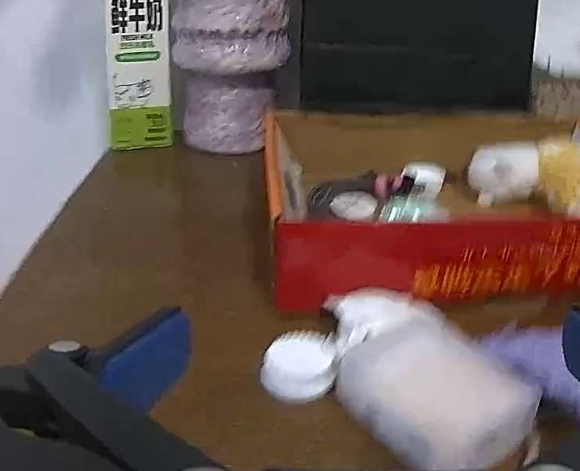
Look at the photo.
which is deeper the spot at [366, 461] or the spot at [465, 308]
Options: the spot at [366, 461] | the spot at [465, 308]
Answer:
the spot at [465, 308]
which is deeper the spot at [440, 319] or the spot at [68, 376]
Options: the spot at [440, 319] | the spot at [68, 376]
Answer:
the spot at [440, 319]
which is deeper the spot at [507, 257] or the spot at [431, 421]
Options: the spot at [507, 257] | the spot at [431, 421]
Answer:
the spot at [507, 257]
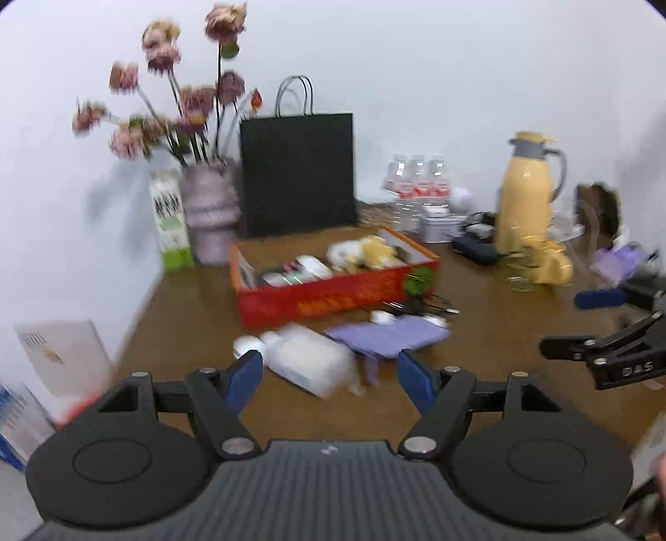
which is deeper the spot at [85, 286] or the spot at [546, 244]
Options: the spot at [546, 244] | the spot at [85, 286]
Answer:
the spot at [85, 286]
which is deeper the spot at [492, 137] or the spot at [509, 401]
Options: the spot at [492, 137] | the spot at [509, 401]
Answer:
the spot at [492, 137]
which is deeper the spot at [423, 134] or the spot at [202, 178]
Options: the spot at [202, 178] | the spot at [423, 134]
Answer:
the spot at [423, 134]
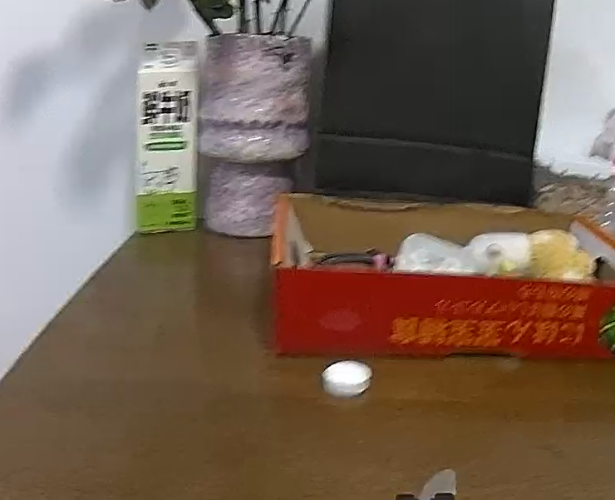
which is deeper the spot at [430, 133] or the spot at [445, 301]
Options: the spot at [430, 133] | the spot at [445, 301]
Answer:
the spot at [430, 133]
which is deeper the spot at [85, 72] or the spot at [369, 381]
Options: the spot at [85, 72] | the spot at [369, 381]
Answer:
the spot at [85, 72]
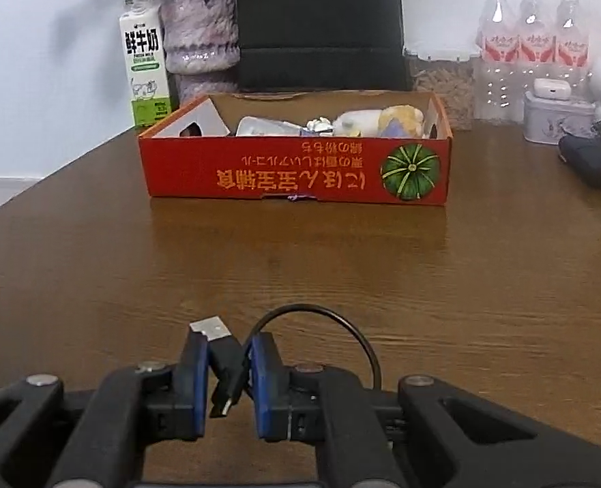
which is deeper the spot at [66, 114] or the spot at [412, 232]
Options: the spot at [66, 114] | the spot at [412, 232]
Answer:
the spot at [66, 114]
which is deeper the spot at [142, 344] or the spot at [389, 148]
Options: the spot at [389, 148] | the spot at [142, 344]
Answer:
the spot at [389, 148]
